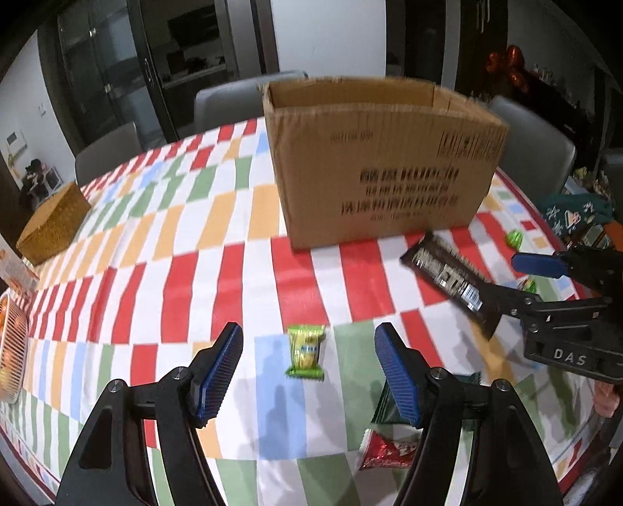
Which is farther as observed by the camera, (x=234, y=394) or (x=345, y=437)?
(x=234, y=394)

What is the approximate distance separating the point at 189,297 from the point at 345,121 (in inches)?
8.86

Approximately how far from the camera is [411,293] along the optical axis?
21.8 centimetres

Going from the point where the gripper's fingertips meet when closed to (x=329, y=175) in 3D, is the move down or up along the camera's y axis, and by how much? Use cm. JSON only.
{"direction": "up", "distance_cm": 10.6}

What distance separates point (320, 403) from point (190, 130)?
3378mm

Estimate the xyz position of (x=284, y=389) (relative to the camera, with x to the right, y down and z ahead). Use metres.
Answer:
(-0.020, 0.102, 0.177)

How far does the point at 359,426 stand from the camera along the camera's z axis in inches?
6.04

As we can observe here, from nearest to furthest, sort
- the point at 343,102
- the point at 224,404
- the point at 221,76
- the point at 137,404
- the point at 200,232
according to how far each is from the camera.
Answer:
the point at 137,404, the point at 224,404, the point at 343,102, the point at 200,232, the point at 221,76

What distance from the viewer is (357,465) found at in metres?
0.132

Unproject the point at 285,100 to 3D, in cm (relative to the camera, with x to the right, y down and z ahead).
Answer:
(-2.7, -19.8, 23.9)

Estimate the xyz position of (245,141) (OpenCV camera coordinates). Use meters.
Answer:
(-0.136, -0.265, 0.452)

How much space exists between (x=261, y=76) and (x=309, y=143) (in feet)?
2.156

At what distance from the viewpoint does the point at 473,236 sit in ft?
0.832

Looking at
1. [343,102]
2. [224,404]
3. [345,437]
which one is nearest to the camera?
[345,437]

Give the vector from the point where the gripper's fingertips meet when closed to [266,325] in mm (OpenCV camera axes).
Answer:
(-38, 21, 81)

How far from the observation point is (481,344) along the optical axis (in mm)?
177

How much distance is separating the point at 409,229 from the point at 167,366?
0.963 ft

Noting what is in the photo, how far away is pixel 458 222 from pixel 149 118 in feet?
5.802

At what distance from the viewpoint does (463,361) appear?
17.2 centimetres

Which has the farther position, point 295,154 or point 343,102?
point 343,102

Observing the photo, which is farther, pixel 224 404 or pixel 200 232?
pixel 200 232

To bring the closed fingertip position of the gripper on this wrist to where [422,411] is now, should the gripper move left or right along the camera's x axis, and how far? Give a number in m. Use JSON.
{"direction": "right", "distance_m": 0.037}

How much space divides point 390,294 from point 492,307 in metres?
0.103

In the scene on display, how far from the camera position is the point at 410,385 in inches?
2.81

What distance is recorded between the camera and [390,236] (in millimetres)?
256

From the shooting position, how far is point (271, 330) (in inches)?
8.21

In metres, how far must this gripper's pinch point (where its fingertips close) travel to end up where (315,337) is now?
0.063
